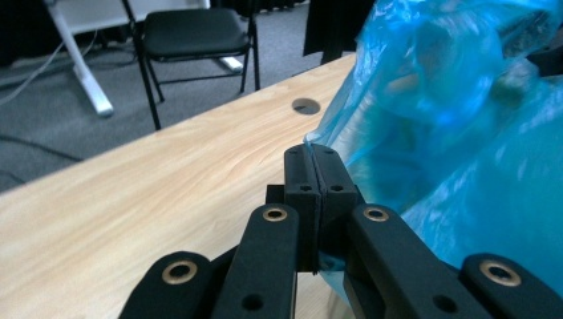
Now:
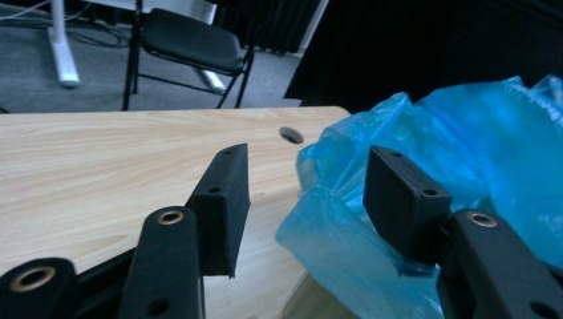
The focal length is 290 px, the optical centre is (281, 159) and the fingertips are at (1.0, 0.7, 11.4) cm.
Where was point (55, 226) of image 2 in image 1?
[98, 276]
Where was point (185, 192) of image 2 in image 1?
[207, 205]
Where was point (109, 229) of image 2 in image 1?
[144, 265]
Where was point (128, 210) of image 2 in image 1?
[157, 241]
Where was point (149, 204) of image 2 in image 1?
[175, 228]
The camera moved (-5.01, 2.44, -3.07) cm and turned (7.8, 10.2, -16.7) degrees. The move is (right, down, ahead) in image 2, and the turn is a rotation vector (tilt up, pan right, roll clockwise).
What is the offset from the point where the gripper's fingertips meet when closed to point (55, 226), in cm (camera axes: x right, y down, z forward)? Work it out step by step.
In image 1: (98, 276)
Lens distortion: small
With the camera's turn undone = (98, 276) rotated by (-7.8, -10.2, 16.7) degrees = (-39, 267)
Parallax in x = -39 - 55 = -94 px
Pixels from centre = -39 - 281 = -320 px
Depth = (focal length * move right - pixels from centre * move ahead) / parallax = (290 * (-5.01) - (-320) * (-3.07)) / (-94) = (-1452.9 - 982.4) / (-94) = -2435.3 / (-94) = 25.9 cm
Right of the camera ≈ -20.5 cm
Down from the camera ≈ 6.1 cm
From the fingertips = (right, down, depth) - fingertips = (-20.5, 6.1, 25.9) - (1.0, 0.7, 11.4) = (-21.5, 5.4, 14.5) cm
Between the fingers? no
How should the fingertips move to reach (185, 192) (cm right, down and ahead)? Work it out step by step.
In image 1: (207, 205)
Lens distortion: small
With the camera's turn undone = (207, 205) rotated by (-7.8, -10.2, 16.7) degrees = (129, 217)
Parallax in x = 129 - 185 = -56 px
Pixels from centre = 129 - 281 = -152 px
Depth = (focal length * move right - pixels from centre * move ahead) / parallax = (290 * (-5.01) - (-152) * (-3.07)) / (-56) = (-1452.9 - 466.64) / (-56) = -1919.54 / (-56) = 34.3 cm
Right of the camera ≈ -11.5 cm
Down from the camera ≈ 3.8 cm
From the fingertips = (right, down, depth) - fingertips = (-11.5, 3.8, 34.3) - (1.0, 0.7, 11.4) = (-12.5, 3.1, 22.9) cm
Between the fingers? no
